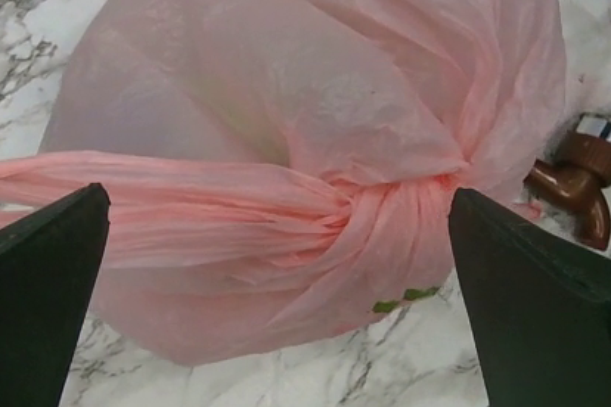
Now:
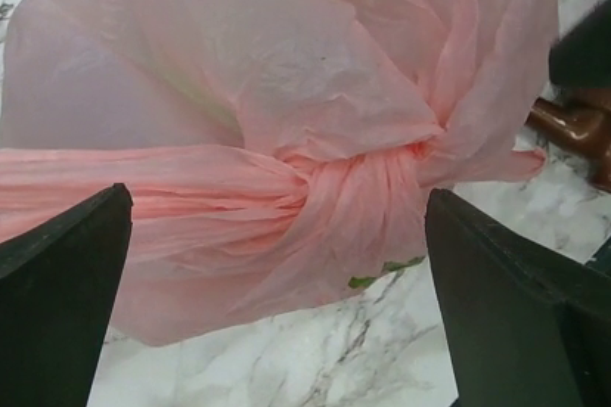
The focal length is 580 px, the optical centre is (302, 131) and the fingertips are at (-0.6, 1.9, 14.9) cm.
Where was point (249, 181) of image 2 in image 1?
[300, 198]
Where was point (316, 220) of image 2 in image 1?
[356, 238]
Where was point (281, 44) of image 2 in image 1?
[336, 78]
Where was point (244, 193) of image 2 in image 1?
[293, 210]
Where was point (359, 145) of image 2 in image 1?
[400, 170]
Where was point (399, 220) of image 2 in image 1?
[426, 245]
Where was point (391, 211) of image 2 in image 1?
[420, 235]
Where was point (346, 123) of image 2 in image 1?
[389, 150]
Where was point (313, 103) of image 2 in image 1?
[361, 132]
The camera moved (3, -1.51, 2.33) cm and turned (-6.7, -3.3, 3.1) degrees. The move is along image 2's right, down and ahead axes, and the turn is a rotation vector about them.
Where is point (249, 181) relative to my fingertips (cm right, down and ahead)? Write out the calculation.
Match in image 1: (300, 198)
Lens distortion: small
Corrected for the turn = (300, 198) rotated by (6.7, 3.3, -3.1) degrees = (335, 129)
Shift in x = 335 - 249 = 86 px
Pixels from centre = 335 - 302 = 33 px
Depth = (focal length · move right - pixels from centre · move ahead) / shift = (580 · 3 - 33 · 2.33) / 86 = (1740 - 76.89) / 86 = 1663.11 / 86 = 19.3 cm
Right of the camera = (x - centre x) · depth / focal length = (249 - 302) · 19.3 / 580 = -1.8 cm
Down from the camera = (y - centre y) · depth / focal length = (181 - 131) · 19.3 / 580 = 1.7 cm
Offset = (right, down, depth) - fingertips = (-1.8, 1.7, 19.3) - (-0.6, 1.9, 14.9) = (-1.2, -0.2, 4.4) cm
Between the fingers? no
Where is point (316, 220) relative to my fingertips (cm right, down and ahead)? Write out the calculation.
Match in image 1: (356, 238)
Lens distortion: small
Corrected for the turn = (356, 238) rotated by (6.7, 3.3, -3.1) degrees = (393, 166)
Shift in x = 393 - 316 = 77 px
Pixels from centre = 393 - 302 = 91 px
Depth = (focal length · move right - pixels from centre · move ahead) / shift = (580 · 3 - 91 · 2.33) / 77 = (1740 - 212.03) / 77 = 1527.97 / 77 = 19.8 cm
Right of the camera = (x - centre x) · depth / focal length = (316 - 302) · 19.8 / 580 = 0.5 cm
Down from the camera = (y - centre y) · depth / focal length = (220 - 131) · 19.8 / 580 = 3.0 cm
Offset = (right, down, depth) - fingertips = (0.5, 3.0, 19.8) - (-0.6, 1.9, 14.9) = (1.1, 1.1, 4.9) cm
Between the fingers? no
